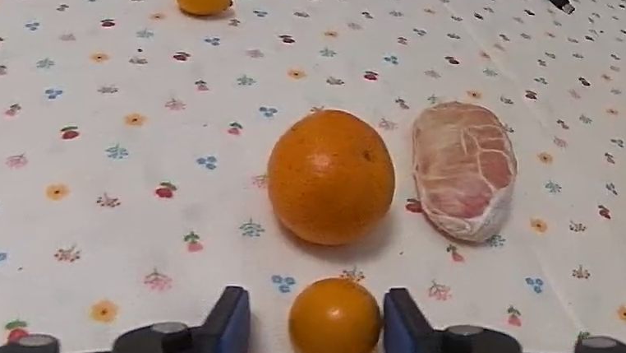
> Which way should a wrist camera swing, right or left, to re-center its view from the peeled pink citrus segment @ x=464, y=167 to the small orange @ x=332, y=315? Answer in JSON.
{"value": "left"}
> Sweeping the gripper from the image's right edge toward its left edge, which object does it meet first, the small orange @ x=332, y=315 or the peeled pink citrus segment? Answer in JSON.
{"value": "the peeled pink citrus segment"}
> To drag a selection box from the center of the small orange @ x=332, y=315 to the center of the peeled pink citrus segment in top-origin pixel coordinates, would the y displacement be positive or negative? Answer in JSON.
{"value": "negative"}
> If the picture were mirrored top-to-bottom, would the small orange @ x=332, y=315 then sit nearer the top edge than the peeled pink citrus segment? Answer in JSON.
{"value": "yes"}
